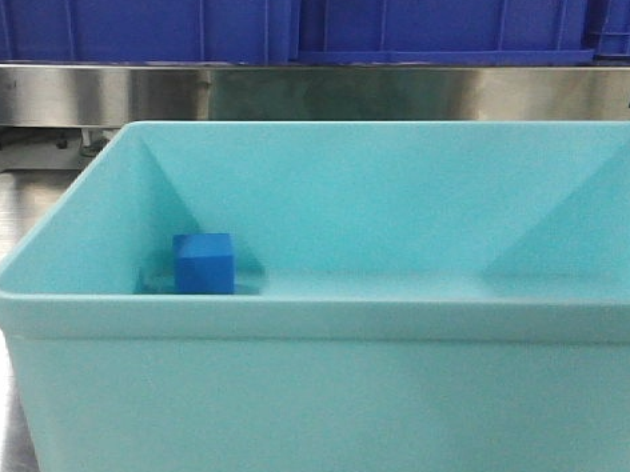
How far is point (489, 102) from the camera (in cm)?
62.0
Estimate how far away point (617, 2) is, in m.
0.77
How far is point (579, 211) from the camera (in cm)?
41.6
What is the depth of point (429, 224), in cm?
41.9
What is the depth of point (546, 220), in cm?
41.9
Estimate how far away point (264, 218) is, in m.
0.43
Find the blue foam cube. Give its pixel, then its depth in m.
(204, 263), 0.378 m
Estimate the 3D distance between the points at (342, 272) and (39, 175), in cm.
36.7
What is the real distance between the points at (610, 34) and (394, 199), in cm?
55.6
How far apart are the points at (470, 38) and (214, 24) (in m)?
0.32
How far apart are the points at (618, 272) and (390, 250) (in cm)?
14.1
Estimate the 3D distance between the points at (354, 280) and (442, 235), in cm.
6.3
